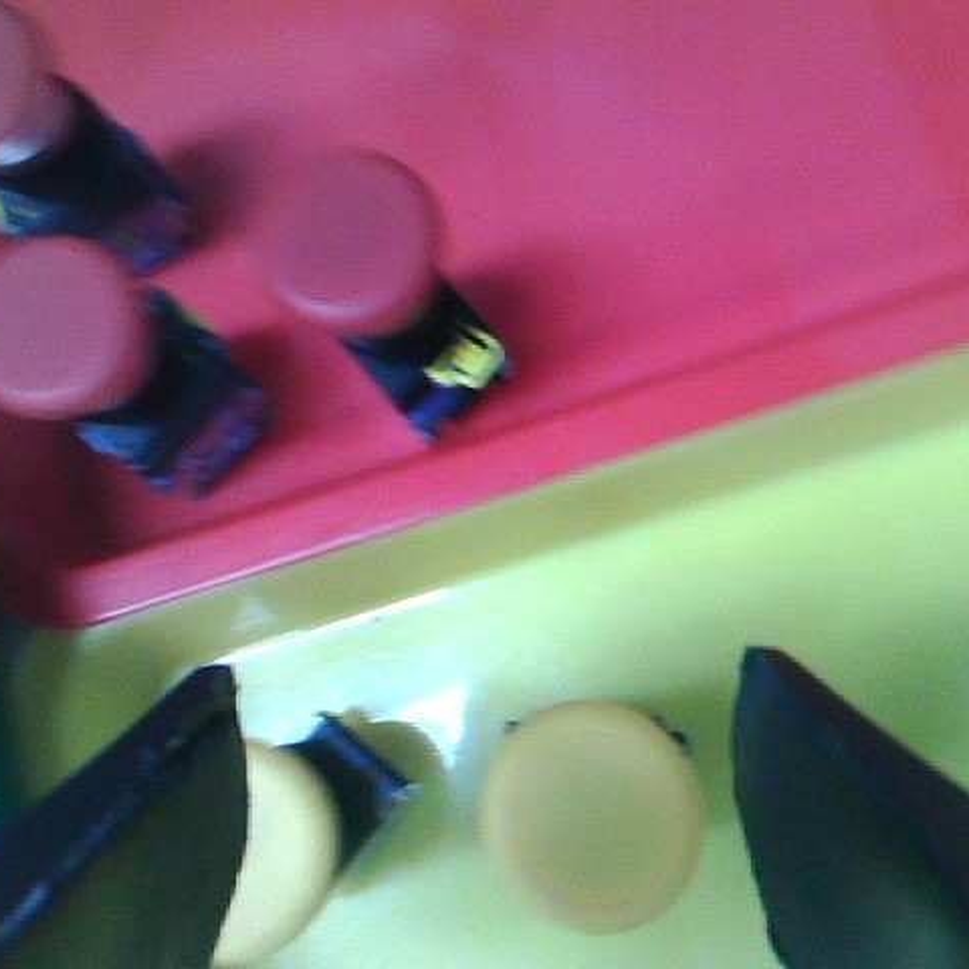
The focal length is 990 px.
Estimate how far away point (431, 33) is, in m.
0.29
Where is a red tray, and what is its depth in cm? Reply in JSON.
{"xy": [727, 210], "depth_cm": 26.7}
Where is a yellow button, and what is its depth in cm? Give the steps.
Pixel: (594, 798)
Edges: (513, 730), (678, 895)
Apparent size = √((678 − 513)² + (895 − 730)²) = 233 px
Actual size ≈ 3.8 cm
Depth = focal length × actual size ÷ apparent size = 990 × 3.8 ÷ 233 = 16.1 cm
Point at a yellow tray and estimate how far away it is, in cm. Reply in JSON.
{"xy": [917, 529], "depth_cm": 24.6}
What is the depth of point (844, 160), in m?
0.27
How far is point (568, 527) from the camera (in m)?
0.25
